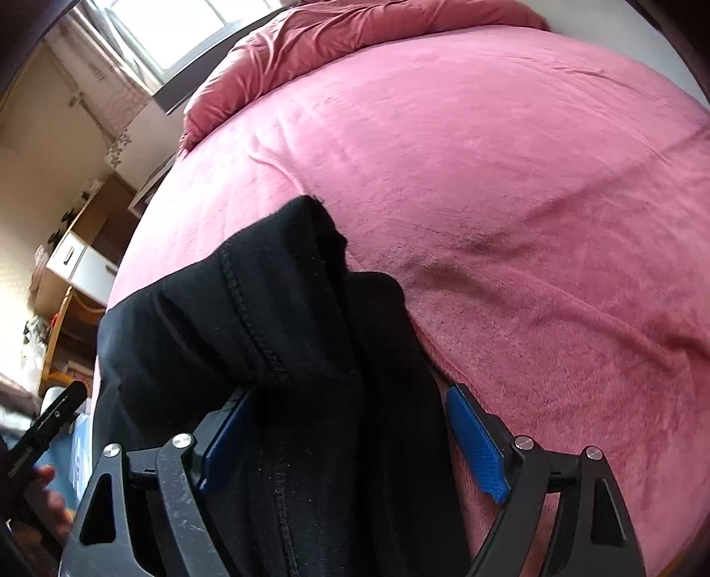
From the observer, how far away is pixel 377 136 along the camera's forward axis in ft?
0.781

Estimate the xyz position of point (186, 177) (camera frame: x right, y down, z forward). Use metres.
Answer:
(-0.399, -0.311, 0.514)

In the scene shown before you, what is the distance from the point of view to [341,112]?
1.007 feet

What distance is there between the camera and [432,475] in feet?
0.308

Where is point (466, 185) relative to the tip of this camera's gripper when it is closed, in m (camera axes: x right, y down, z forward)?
(0.079, -0.121, 0.037)

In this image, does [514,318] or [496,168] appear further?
[496,168]

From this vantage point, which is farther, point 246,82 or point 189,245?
point 246,82

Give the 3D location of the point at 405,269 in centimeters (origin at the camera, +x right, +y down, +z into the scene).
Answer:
(3.1, -2.2, 15.5)

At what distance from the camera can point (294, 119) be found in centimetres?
37.0

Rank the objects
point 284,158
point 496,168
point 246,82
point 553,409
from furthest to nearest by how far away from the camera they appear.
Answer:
point 246,82 → point 284,158 → point 496,168 → point 553,409

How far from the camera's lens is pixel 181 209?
0.394 metres

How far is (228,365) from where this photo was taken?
108mm

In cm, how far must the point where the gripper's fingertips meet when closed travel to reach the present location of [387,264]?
7.3

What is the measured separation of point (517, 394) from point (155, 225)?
63.6 centimetres

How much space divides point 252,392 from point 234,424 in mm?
21

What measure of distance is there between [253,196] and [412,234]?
0.659 feet

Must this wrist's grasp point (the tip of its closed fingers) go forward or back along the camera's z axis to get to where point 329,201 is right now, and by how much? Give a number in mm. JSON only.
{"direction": "forward", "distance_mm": 83}

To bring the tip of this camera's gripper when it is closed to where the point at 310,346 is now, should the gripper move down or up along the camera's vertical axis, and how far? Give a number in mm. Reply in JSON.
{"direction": "up", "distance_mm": 22}

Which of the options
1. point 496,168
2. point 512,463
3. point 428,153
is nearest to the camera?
point 512,463

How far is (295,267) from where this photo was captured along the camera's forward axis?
99 millimetres

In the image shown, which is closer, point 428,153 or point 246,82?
point 428,153

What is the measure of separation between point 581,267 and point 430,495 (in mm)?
139

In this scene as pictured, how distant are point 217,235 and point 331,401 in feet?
0.798

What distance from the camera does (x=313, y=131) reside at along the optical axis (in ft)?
0.997

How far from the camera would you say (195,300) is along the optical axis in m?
0.107

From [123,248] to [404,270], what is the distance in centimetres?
233.4

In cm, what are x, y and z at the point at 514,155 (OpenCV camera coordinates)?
(12.8, -11.9, 16.3)
